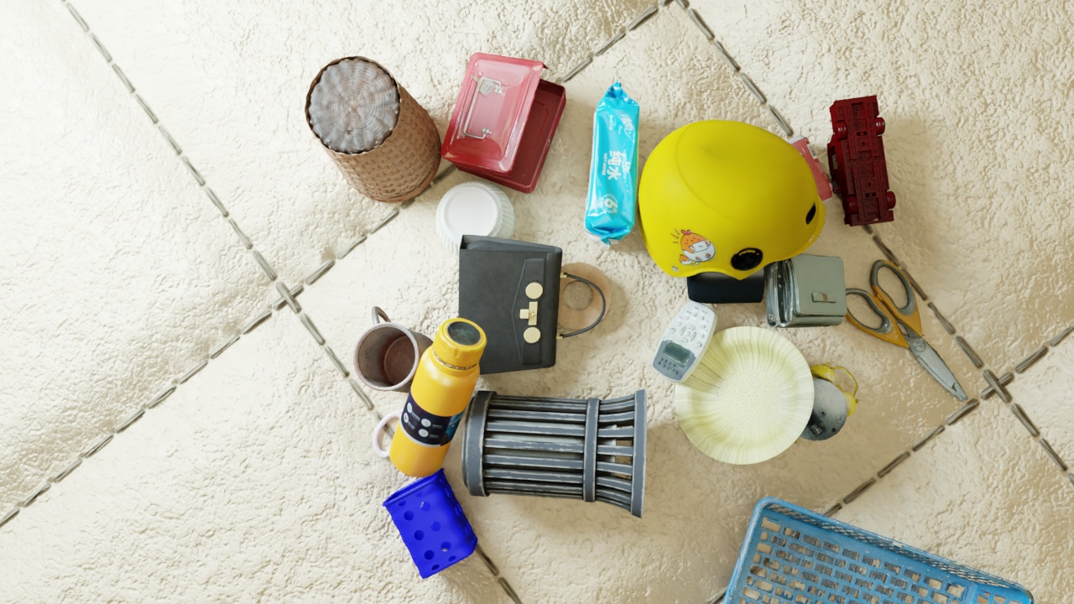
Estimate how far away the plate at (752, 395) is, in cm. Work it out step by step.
Edges: (673, 397), (814, 396)
Physical size across the line of sight ≈ 18.9 cm
Size in pixels = sqrt((814 - 673)^2 + (397 - 396)^2) = 141 px
Focal length ≈ 770 px
Distance from the camera = focal length * physical size / size in pixels = 770 * 18.9 / 141 = 103.2 cm
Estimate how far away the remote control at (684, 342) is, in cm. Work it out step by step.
Edges: (705, 305), (664, 376)
Physical size across the line of sight ≈ 11.3 cm
Size in pixels = sqrt((705 - 664)^2 + (376 - 305)^2) = 82 px
Distance from the camera = focal length * physical size / size in pixels = 770 * 11.3 / 82 = 106.1 cm
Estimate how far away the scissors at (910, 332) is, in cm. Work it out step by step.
Edges: (887, 260), (959, 400)
Physical size across the line of sight ≈ 21.5 cm
Size in pixels = sqrt((959 - 887)^2 + (400 - 260)^2) = 157 px
Distance from the camera = focal length * physical size / size in pixels = 770 * 21.5 / 157 = 105.4 cm
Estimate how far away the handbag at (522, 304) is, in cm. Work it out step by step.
Edges: (458, 300), (603, 300)
Physical size across the line of sight ≈ 19.5 cm
Size in pixels = 603 - 458 = 145 px
Distance from the camera = focal length * physical size / size in pixels = 770 * 19.5 / 145 = 103.6 cm
